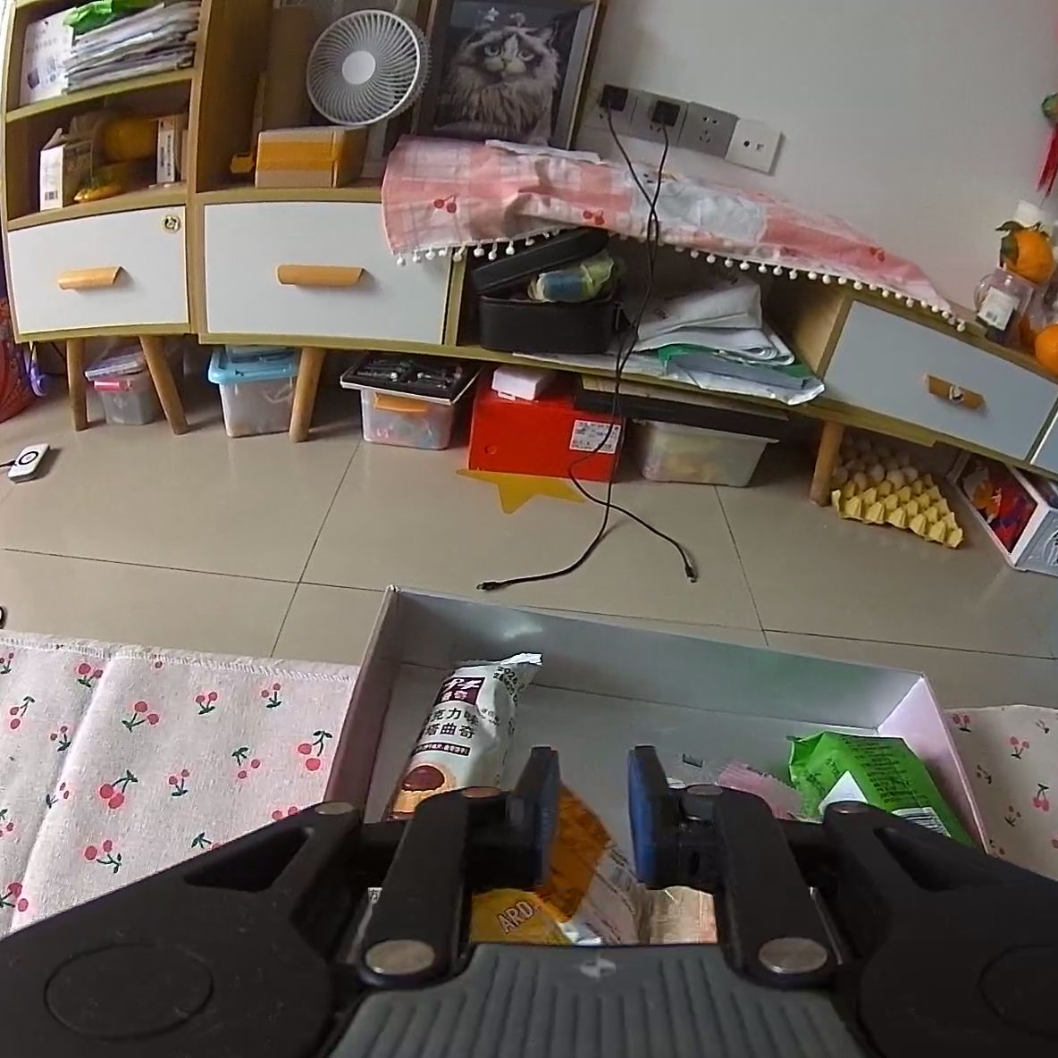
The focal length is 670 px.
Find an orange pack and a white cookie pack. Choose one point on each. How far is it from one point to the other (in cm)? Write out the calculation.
Orange pack: at (579, 859), depth ≈ 19.6 cm
White cookie pack: at (472, 725), depth ≈ 22.5 cm
Offset in the image plane ≈ 5.3 cm
Depth offset = 22.5 − 19.6 = 2.9 cm
Straight-line distance = √(offset in the image plane² + depth offset²) = √(5.3² + 2.9²) = 6.0 cm
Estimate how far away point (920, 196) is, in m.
0.925
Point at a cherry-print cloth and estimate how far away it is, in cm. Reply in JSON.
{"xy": [65, 743], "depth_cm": 21.1}
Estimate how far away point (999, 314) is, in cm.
85.2
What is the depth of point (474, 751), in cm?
21.5
